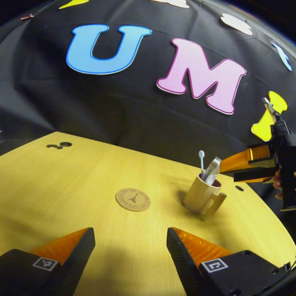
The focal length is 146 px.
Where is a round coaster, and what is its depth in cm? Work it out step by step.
Pixel: (133, 199)
Edges: (116, 193), (149, 206)
Apparent size = sqrt((149 - 116)^2 + (206 - 193)^2) = 35 px
Real size ≈ 8.7 cm
Distance from the camera = focal length * real size / apparent size = 146 * 8.7 / 35 = 36.3 cm
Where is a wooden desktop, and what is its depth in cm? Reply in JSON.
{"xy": [23, 199], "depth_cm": 23.9}
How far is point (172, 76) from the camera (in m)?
0.45
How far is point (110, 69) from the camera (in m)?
0.44
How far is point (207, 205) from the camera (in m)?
0.34
